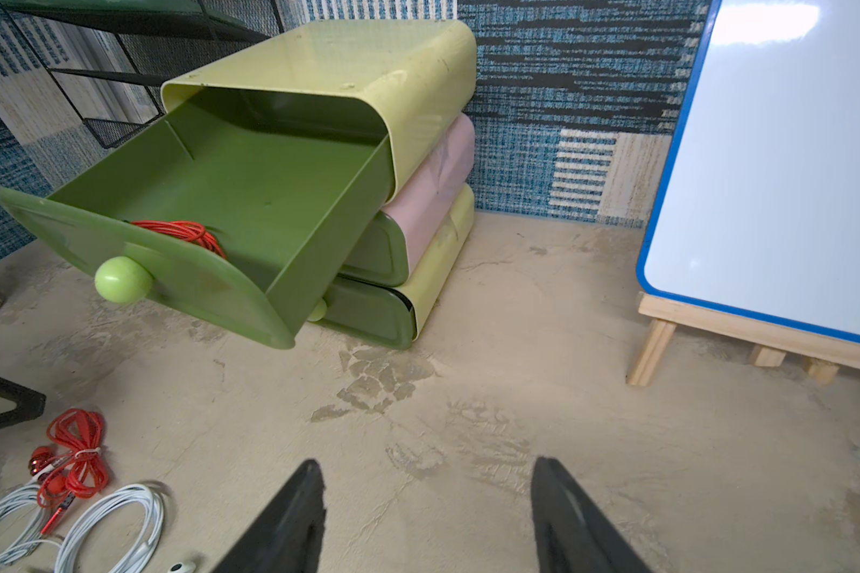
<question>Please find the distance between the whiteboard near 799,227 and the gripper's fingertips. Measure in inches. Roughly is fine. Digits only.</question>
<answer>12</answer>
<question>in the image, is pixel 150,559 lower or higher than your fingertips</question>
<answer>lower</answer>
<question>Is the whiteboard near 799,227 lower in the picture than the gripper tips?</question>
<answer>no</answer>
